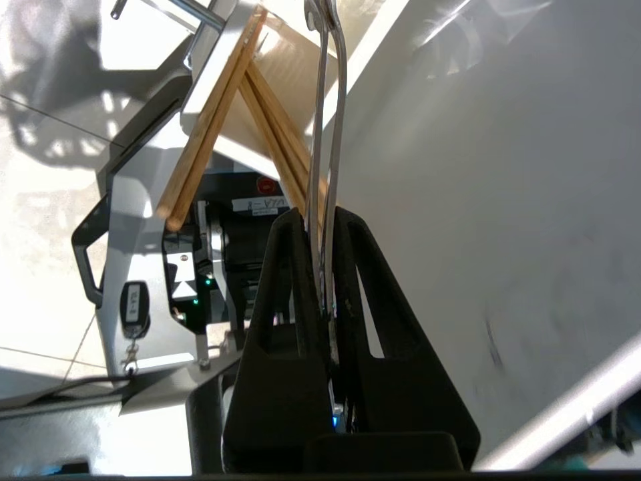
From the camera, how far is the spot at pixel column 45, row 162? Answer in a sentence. From the viewpoint of this photo, the spot at pixel column 45, row 162 is 31.2 inches away.
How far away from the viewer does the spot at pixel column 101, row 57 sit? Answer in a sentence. The distance between the camera and the spot at pixel column 101, row 57 comes out to 28.7 inches.
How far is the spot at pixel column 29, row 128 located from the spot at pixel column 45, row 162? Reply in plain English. Straight-line distance, the spot at pixel column 29, row 128 to the spot at pixel column 45, row 162: 2.7 inches.
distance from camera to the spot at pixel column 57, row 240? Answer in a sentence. The distance between the lens and the spot at pixel column 57, row 240 is 34.6 inches.
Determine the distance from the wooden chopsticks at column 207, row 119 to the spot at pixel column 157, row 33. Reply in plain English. Straight-line distance, the wooden chopsticks at column 207, row 119 to the spot at pixel column 157, row 33: 24.4 inches.
